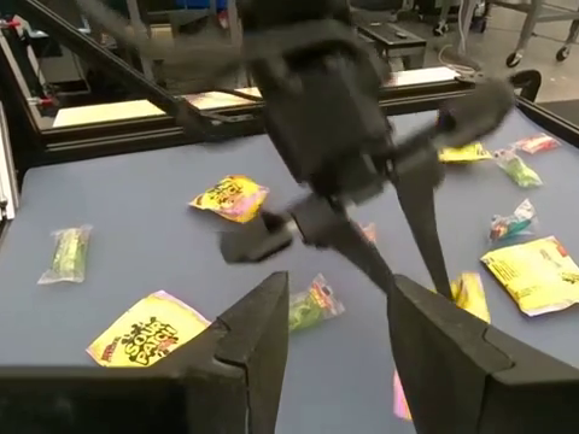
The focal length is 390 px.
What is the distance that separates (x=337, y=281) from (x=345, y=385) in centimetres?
9.7

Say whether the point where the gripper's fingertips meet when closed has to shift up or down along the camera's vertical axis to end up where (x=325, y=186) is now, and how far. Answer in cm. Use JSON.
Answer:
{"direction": "up", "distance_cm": 3.6}

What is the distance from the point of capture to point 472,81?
67.8 centimetres

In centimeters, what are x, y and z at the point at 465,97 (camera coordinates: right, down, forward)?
(9.4, -6.4, 20.5)

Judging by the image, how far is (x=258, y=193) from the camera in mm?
432

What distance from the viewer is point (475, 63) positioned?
128.43 inches

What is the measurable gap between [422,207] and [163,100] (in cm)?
41.2

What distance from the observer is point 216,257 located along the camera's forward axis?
377 mm

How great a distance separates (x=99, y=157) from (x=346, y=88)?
0.453 metres

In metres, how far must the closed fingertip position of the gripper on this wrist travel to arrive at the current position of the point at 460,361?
0.046

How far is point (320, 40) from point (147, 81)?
375 mm

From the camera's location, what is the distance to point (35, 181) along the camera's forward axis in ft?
1.581

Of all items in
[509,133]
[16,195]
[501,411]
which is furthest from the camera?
[509,133]

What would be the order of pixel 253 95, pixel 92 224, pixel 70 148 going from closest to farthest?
1. pixel 92 224
2. pixel 70 148
3. pixel 253 95

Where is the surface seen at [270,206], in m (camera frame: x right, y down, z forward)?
(-0.020, -0.011, 0.437)

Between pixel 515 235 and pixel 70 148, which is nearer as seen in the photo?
pixel 515 235

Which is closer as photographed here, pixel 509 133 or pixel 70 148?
pixel 70 148

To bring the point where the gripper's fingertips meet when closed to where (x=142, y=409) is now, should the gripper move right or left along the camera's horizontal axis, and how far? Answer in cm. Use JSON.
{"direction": "left", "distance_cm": 2.8}

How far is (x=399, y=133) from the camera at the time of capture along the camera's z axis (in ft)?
1.842

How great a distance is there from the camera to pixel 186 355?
61 mm

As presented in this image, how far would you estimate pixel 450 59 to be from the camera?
3335 mm

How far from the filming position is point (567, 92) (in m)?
2.829

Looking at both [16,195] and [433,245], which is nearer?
[433,245]

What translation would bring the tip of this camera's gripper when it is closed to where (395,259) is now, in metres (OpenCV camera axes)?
(0.086, 0.022, 0.260)

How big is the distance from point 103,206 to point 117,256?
0.289 ft

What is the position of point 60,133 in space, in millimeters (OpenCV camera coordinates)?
(-312, -115, 545)
